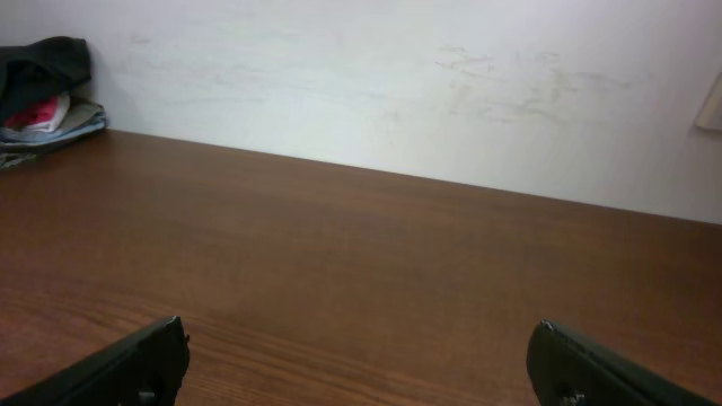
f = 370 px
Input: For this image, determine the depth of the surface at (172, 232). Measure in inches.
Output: Around 17 inches
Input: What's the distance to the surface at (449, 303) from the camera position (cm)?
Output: Around 36 centimetres
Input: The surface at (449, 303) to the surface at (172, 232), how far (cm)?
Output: Around 33 centimetres
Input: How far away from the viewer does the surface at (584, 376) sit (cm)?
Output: Around 7 centimetres
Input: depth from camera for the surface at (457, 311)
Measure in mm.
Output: Around 352 millimetres
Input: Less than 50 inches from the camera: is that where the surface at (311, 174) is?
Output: Yes
